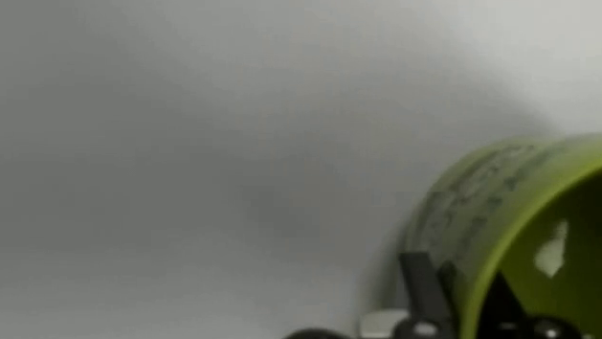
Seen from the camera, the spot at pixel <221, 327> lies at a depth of 9.9 inches.
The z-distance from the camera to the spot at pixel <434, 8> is 9.0 inches.
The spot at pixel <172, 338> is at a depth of 9.9 inches.
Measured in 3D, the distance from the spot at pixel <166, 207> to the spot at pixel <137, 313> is 1.6 inches.
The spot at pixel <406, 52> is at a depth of 9.1 inches.
